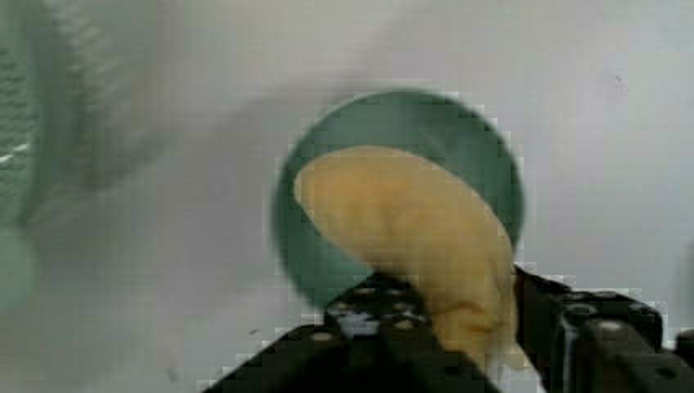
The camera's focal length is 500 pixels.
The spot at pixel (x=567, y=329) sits 12 cm from the camera.
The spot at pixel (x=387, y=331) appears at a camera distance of 11 cm.
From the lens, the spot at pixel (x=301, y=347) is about 10 cm away.
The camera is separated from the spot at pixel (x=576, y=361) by 12 cm.
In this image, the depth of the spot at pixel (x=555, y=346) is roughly 13 cm.
